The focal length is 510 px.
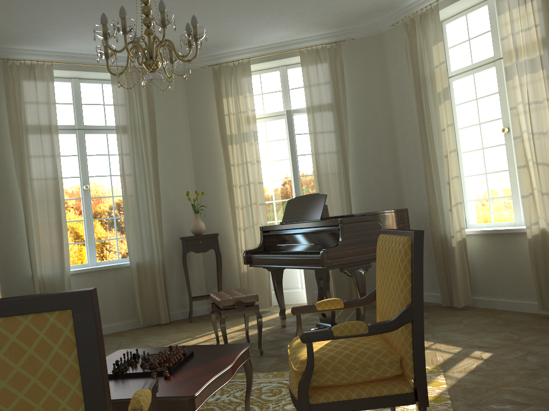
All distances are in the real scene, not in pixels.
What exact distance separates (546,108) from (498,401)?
292cm

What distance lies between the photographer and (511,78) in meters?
4.96

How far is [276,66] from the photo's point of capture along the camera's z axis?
7.30m

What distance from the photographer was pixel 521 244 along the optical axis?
520 cm

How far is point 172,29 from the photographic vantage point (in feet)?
19.9

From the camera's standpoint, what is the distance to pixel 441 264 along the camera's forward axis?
19.2 ft

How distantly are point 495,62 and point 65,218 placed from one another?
209 inches

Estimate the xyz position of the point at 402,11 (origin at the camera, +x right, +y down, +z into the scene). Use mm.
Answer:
(1560, -2372, 6205)

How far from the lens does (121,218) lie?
7.03 metres

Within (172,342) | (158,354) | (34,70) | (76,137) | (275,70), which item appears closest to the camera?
(158,354)

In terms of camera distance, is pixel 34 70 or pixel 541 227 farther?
pixel 34 70

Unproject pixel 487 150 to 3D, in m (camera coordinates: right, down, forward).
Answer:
(2.43, -0.63, 5.80)

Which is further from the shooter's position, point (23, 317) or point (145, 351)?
point (145, 351)

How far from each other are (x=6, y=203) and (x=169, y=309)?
8.01ft

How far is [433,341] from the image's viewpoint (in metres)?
4.47

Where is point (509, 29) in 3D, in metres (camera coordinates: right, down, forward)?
(2.30, -1.73, 4.98)

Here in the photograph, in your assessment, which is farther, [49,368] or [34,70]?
[34,70]

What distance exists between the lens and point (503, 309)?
5.41 m

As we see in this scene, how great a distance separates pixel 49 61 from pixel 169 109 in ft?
5.39

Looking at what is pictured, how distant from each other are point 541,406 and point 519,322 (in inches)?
81.9

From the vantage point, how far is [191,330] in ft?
20.1

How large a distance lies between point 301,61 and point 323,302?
4.55 m

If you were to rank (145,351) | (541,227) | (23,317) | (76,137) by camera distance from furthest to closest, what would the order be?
(76,137) > (541,227) > (145,351) > (23,317)
